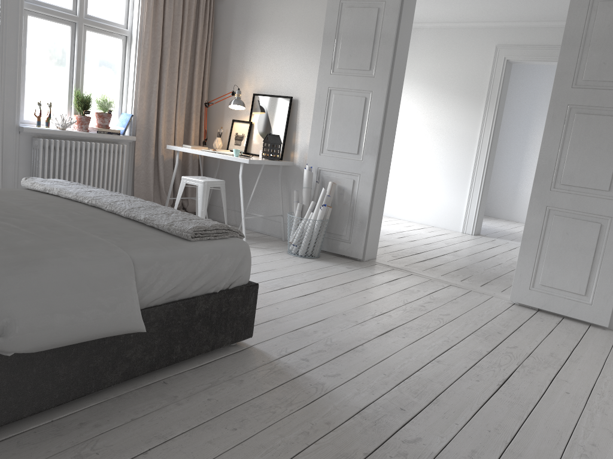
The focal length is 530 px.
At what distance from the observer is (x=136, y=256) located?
201 cm

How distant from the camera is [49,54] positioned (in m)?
4.53

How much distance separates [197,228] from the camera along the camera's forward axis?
232 cm

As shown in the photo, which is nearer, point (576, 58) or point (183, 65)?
point (576, 58)

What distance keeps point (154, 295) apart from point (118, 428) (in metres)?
0.49

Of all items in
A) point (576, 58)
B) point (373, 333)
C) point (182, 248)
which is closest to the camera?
point (182, 248)

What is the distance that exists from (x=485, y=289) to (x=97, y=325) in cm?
336

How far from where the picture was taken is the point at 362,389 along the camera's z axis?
231 centimetres

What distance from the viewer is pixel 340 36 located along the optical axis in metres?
4.64

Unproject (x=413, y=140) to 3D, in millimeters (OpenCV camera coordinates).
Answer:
(1551, -1265, 7665)

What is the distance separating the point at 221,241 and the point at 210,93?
3748 mm

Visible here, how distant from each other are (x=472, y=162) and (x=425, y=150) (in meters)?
0.71

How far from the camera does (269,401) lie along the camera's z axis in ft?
6.88

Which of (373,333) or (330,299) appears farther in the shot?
(330,299)

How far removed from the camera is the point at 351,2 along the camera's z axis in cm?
456

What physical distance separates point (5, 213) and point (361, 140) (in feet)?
10.4

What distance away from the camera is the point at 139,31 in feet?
16.5

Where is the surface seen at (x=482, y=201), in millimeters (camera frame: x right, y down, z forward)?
(2377, -360, 7182)

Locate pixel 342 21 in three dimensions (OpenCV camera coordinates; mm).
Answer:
(315, -1797, 4613)

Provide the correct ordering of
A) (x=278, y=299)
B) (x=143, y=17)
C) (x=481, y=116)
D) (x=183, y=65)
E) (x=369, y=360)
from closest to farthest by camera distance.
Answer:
(x=369, y=360)
(x=278, y=299)
(x=143, y=17)
(x=183, y=65)
(x=481, y=116)

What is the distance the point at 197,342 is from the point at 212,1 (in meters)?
4.33

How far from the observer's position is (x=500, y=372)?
2682 mm

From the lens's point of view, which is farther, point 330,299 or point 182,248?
point 330,299
